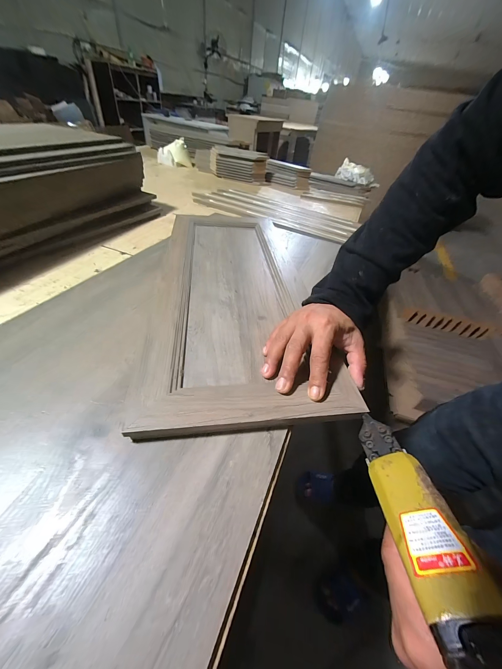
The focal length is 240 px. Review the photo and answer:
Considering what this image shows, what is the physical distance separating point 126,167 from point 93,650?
691mm

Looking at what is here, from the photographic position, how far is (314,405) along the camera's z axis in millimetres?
243

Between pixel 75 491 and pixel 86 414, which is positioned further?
pixel 86 414

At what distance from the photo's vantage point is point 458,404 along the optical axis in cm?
46.2

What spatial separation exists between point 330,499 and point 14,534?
92.2 cm

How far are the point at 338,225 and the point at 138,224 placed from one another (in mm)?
519

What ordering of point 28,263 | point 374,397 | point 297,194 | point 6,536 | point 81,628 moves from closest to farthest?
point 81,628, point 6,536, point 28,263, point 297,194, point 374,397

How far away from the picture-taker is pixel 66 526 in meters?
0.17

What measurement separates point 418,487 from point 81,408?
28.9 cm

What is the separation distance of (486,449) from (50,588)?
0.55m

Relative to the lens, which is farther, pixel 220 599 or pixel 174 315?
pixel 174 315

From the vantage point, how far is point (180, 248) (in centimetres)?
45.7

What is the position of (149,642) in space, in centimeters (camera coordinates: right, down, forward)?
(-5.8, 17.7, 13.9)

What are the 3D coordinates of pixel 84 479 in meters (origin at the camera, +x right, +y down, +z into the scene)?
(-0.135, 0.118, 0.197)

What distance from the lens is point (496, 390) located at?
0.42m

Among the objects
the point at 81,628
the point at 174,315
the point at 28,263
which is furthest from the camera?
the point at 28,263

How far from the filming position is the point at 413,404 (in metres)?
1.05

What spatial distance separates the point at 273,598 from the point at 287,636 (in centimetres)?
7.7

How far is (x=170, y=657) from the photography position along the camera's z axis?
136 millimetres

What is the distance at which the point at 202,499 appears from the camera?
0.19 m

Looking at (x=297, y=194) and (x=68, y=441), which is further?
(x=297, y=194)

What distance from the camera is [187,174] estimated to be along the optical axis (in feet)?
3.01

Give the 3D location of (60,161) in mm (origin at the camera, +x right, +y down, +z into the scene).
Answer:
(-331, -300, 421)
